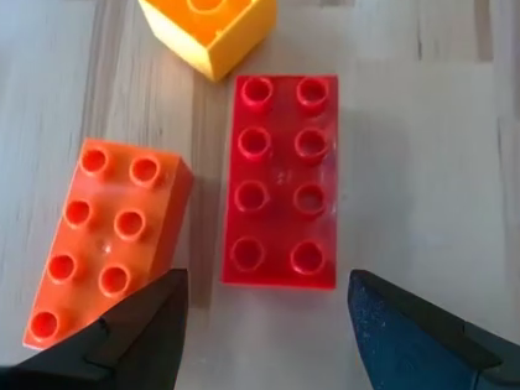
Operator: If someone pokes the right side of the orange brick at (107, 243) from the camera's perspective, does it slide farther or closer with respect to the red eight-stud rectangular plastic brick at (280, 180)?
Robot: farther
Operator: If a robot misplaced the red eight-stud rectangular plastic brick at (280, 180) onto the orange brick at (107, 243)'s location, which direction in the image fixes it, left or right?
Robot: right
